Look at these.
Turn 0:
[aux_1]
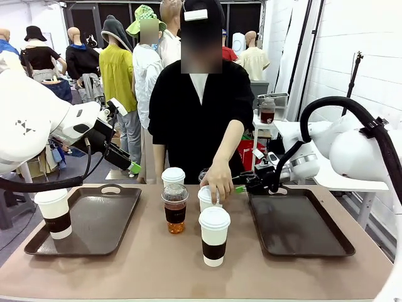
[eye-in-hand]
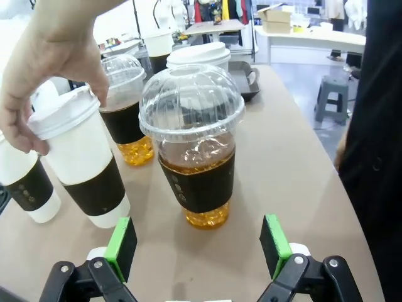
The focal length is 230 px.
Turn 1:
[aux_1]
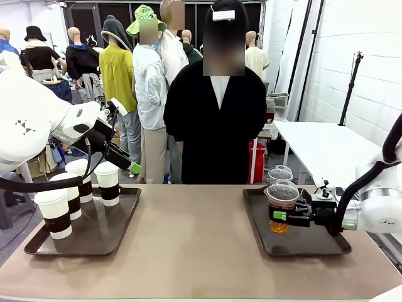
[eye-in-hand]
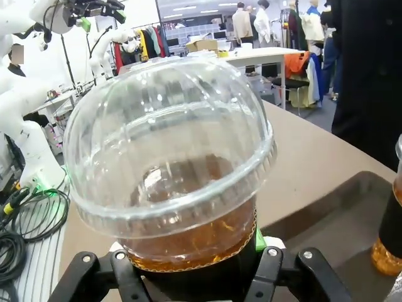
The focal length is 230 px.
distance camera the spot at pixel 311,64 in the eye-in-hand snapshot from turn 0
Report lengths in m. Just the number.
3.663
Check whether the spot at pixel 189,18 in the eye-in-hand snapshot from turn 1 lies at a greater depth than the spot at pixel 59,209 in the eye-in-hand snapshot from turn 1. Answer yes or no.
Yes.
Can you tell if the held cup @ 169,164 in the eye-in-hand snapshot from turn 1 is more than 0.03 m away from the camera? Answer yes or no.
Yes.
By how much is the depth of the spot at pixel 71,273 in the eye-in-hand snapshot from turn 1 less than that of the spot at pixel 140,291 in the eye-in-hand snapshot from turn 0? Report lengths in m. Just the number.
0.125
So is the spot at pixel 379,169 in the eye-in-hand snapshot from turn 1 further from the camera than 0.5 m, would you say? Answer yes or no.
No.
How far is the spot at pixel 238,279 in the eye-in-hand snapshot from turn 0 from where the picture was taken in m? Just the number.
0.207
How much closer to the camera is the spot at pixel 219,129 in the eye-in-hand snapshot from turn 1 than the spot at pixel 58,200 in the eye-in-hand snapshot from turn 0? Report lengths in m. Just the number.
0.235
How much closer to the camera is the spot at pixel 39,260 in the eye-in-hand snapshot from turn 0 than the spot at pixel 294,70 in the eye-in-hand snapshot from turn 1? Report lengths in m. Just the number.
2.474
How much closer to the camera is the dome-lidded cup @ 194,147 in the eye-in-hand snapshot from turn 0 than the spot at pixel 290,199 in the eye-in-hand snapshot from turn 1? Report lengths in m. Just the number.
0.158
